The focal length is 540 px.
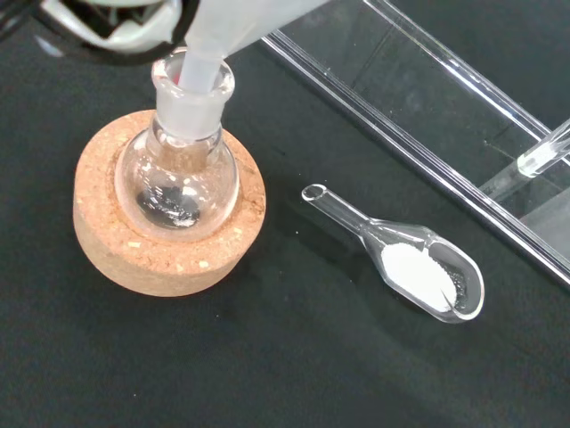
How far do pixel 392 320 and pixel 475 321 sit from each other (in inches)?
2.04

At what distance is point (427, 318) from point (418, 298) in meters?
0.015

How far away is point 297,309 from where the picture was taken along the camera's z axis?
0.844ft

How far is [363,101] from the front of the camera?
33.3 cm

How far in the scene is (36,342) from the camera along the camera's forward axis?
0.690 feet

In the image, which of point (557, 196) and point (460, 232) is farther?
point (557, 196)

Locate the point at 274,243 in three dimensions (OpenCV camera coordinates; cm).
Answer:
(-0.6, 1.4, 26.9)

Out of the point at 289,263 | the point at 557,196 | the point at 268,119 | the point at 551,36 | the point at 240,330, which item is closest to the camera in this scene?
the point at 240,330

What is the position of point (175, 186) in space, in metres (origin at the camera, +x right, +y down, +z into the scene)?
(-0.044, -0.011, 0.213)

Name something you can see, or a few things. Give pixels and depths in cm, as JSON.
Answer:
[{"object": "round-bottom flask", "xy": [179, 174], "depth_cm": 20.9}]

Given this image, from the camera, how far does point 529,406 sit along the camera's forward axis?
0.282 m

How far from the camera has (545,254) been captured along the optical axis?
1.085ft

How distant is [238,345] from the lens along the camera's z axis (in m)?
0.239

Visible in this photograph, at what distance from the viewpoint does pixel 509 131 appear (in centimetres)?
37.0

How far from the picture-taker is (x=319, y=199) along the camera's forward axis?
273 mm

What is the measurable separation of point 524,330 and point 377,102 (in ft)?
0.516

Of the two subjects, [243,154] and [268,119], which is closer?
[243,154]

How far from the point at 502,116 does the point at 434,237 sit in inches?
5.91
